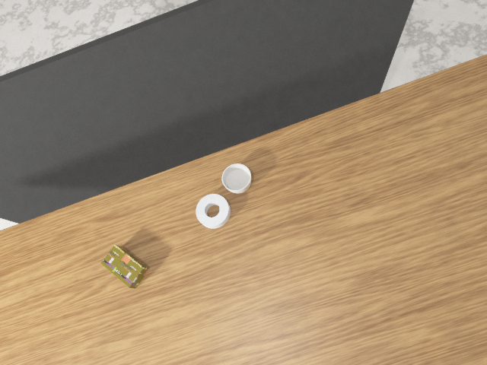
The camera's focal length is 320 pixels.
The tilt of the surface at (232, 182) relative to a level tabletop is 0 deg.
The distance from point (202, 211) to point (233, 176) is 4.1 inches.
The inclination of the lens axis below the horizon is 66 deg.
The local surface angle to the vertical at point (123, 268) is 90 deg.
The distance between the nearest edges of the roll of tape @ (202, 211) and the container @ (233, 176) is 0.7 inches.
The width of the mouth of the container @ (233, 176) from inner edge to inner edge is 2.3 inches.
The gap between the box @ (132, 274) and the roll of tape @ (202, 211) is 5.5 inches.
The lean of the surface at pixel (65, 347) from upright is 90 deg.
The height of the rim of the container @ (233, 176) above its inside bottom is 0.8 inches.
